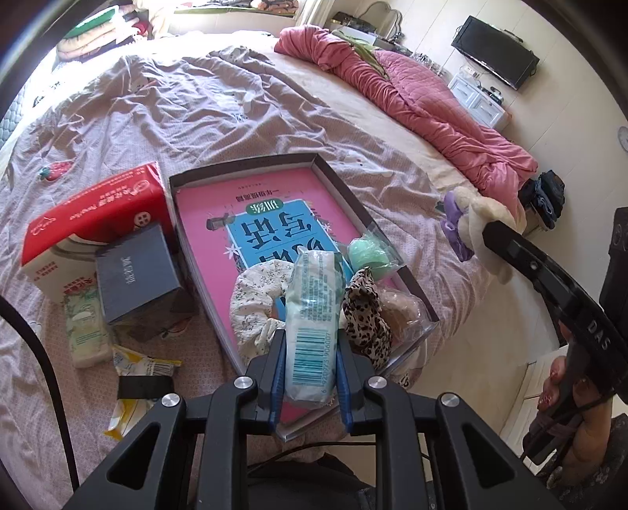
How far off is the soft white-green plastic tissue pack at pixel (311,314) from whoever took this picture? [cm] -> 10.7
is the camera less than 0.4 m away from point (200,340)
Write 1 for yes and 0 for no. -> 1
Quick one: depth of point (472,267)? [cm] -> 37.1
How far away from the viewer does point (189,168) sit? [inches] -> 11.4
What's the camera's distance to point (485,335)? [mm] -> 1005
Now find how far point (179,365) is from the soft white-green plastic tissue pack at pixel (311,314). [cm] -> 15.2
